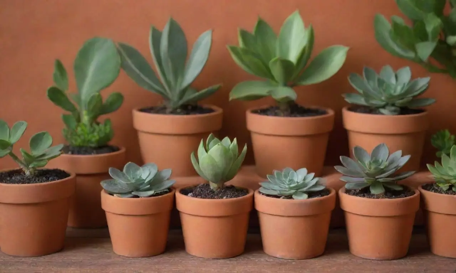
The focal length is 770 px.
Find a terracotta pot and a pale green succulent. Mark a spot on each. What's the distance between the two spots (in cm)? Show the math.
Terracotta pot: at (174, 138), depth ≈ 93.8 cm
Pale green succulent: at (388, 90), depth ≈ 91.9 cm
Gap in the image plane ≈ 26.4 cm
Depth gap = 93.8 - 91.9 = 1.9 cm
Distance = sqrt(gap in the image plane^2 + depth gap^2) = sqrt(26.4^2 + 1.9^2) = 26.5 cm
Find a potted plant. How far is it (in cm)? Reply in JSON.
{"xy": [88, 127], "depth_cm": 95.4}
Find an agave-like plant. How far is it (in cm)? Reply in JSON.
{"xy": [169, 65], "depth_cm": 95.0}
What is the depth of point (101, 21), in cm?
99.9
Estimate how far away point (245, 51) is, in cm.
91.6
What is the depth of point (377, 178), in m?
0.866
